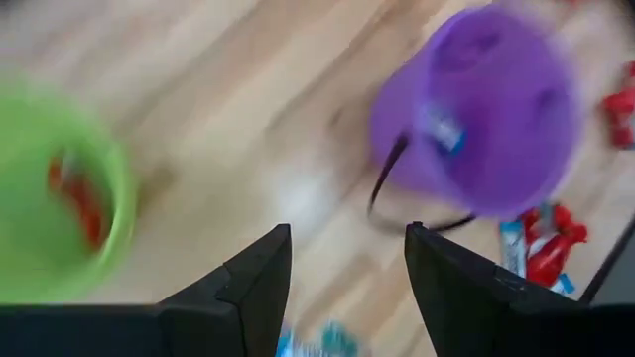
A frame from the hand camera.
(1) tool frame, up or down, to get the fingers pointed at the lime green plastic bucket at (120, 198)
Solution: Down.
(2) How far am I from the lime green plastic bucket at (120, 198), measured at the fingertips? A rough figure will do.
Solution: 170 mm.
